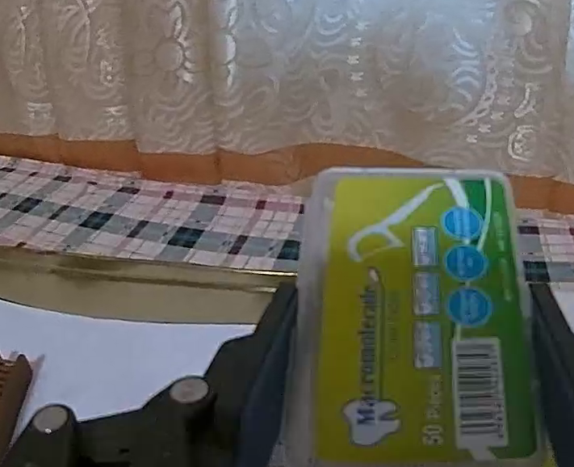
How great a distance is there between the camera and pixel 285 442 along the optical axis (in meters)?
0.093

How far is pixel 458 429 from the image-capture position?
8.7 centimetres

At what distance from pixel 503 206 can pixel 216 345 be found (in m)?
0.183

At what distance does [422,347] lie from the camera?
0.097 m

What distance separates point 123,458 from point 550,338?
0.084m

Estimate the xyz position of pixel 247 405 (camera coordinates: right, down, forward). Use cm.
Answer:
(-0.8, 3.0, 8.2)

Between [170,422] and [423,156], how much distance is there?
348 millimetres

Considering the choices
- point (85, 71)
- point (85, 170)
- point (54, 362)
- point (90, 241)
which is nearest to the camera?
point (54, 362)

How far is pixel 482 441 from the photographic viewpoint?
84 millimetres

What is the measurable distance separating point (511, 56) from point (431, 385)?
0.983ft

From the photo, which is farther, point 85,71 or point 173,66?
point 85,71

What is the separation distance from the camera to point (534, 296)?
0.323 feet

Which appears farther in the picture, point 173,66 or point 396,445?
point 173,66

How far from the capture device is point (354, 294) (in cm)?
10.6

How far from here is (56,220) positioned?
1.258 feet

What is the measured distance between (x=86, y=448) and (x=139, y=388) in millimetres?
165

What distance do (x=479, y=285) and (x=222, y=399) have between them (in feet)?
0.194

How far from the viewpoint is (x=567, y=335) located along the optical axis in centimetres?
8.6

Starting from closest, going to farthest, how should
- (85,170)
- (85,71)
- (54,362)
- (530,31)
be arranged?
(54,362), (530,31), (85,71), (85,170)

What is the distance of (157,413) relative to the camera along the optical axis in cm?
8.0

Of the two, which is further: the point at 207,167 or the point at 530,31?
the point at 207,167

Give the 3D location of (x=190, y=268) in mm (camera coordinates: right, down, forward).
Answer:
(-50, 19, 253)

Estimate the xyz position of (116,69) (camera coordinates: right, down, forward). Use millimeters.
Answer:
(-157, -136, 405)
